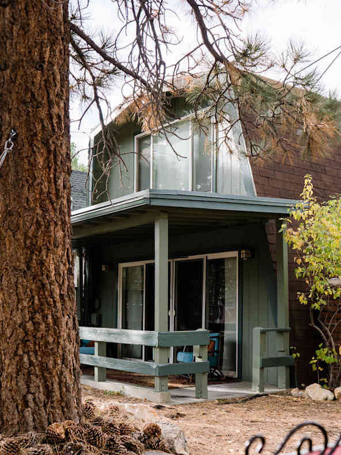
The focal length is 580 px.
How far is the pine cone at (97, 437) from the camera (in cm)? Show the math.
Opposite edges: (96, 426), (96, 447)
True span ≈ 12.5 cm
Apparent span = 447 - 426 = 21 px
Depth = focal length * true span / apparent span = 580 * 12.5 / 21 = 345.2 cm
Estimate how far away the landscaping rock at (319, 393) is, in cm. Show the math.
Opposite edges: (306, 386), (333, 400)
True span ≈ 36.9 cm
Apparent span = sqrt((333 - 306)^2 + (400 - 386)^2) = 30 px
Depth = focal length * true span / apparent span = 580 * 36.9 / 30 = 713.4 cm
